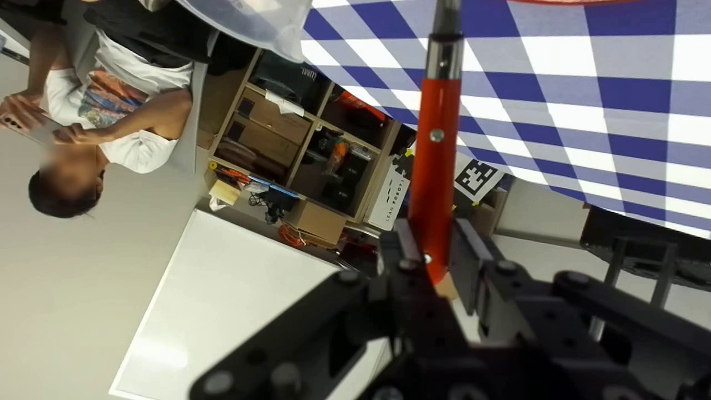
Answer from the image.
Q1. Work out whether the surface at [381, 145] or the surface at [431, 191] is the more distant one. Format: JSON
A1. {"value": "surface at [381, 145]"}

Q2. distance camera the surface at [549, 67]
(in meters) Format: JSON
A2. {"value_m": 0.29}

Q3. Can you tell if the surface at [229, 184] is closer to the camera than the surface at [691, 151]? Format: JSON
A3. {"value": false}

